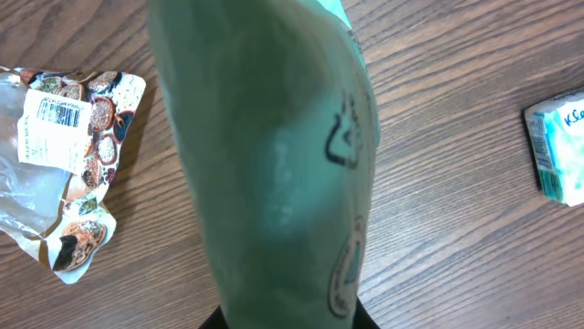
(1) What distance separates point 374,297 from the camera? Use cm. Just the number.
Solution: 26.7
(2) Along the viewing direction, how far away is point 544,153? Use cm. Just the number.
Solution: 21.2
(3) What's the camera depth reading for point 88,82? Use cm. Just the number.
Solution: 18.7
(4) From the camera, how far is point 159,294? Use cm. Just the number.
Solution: 26.6
